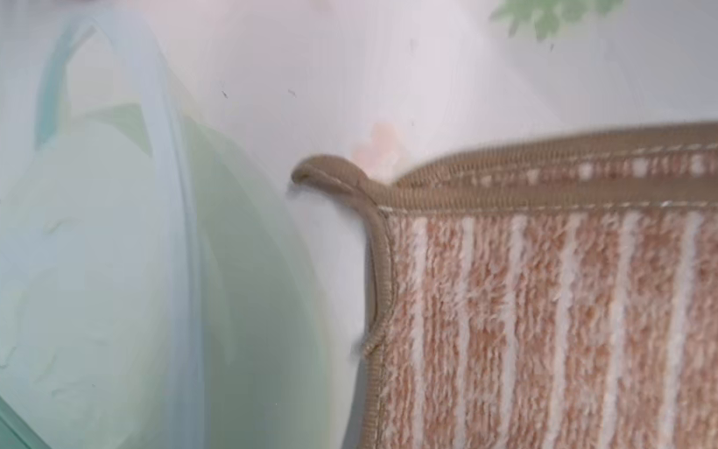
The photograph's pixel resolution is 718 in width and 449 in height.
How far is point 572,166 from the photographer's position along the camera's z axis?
159 mm

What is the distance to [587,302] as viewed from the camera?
0.15 m

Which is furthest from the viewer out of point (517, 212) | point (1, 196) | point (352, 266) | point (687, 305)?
point (1, 196)

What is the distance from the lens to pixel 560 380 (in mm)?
154

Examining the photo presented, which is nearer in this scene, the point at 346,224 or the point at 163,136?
the point at 346,224

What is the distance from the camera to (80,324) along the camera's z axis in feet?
0.81

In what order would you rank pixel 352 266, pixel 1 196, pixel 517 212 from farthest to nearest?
pixel 1 196 → pixel 352 266 → pixel 517 212

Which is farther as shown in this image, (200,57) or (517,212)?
(200,57)

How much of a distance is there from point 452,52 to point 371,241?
5.8 cm

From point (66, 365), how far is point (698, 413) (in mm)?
235

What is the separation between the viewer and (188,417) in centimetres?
21.6

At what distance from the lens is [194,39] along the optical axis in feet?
0.75

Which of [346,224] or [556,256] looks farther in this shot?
[346,224]

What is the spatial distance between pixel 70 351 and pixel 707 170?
24.0cm

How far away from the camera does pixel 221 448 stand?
0.21 metres

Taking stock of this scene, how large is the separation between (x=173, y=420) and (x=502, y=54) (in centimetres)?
16.5

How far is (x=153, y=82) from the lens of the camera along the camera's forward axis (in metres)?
0.24

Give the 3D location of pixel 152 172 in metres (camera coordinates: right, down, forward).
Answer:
(-0.077, -0.016, 0.233)

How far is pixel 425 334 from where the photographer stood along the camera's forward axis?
0.17 metres

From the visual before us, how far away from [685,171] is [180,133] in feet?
0.56

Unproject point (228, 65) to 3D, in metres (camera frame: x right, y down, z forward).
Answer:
(-0.045, -0.050, 0.219)

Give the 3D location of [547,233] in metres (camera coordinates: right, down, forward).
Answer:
(0.052, 0.003, 0.160)

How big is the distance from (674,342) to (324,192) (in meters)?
0.11
